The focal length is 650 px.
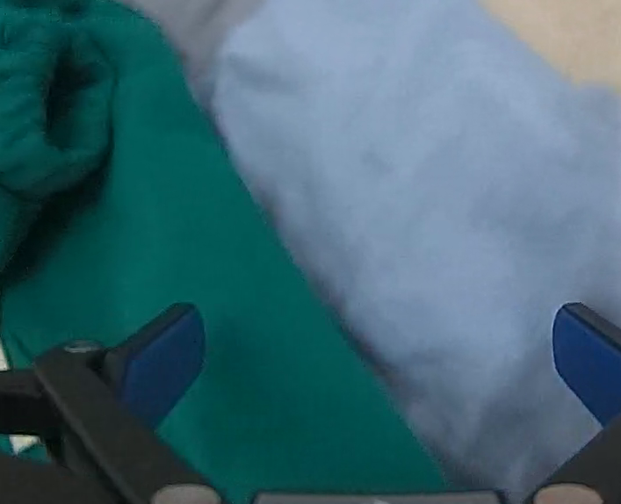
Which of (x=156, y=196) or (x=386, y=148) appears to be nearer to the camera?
(x=386, y=148)

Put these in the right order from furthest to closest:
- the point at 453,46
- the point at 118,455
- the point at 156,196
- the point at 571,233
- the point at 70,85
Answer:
the point at 70,85, the point at 156,196, the point at 453,46, the point at 571,233, the point at 118,455

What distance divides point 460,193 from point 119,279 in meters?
0.127

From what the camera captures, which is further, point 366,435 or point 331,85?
point 331,85

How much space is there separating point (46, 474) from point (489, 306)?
127 mm

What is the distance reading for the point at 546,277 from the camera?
0.521ft

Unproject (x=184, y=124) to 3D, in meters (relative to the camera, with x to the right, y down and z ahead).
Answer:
(-0.048, -0.047, 0.237)

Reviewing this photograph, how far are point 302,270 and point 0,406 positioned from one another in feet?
0.415

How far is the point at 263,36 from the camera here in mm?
254

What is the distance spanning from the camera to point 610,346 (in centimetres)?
10.3

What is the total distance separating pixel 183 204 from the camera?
221 millimetres

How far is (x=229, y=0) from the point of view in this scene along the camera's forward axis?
0.904 ft

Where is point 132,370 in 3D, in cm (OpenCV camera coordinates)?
(-3.0, 2.0, 10.5)

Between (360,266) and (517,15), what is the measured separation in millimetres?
94

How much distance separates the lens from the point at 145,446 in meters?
0.073

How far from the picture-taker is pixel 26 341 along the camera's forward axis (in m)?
0.252

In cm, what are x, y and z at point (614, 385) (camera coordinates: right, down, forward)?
(5.0, 2.4, 10.1)

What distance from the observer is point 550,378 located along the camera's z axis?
0.496 feet

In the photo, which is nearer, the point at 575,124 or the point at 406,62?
the point at 575,124

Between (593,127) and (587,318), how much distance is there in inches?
2.71

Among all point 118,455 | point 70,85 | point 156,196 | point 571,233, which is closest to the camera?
point 118,455

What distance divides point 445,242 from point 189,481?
12.7 centimetres

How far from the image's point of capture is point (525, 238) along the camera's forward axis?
165 millimetres
